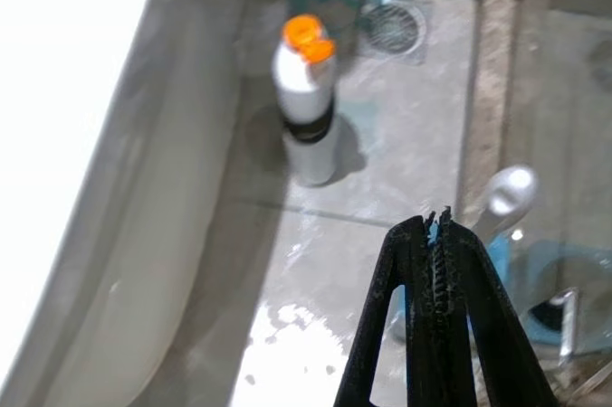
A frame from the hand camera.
Quick check: width of the drain at (391, 22) in centimeters?
=> To grasp the drain at (391, 22), the gripper must open about 8 centimeters.
Let me know the depth of the drain at (391, 22). I need it in centimeters.
=> In this image, the depth of the drain at (391, 22) is roughly 82 centimeters.
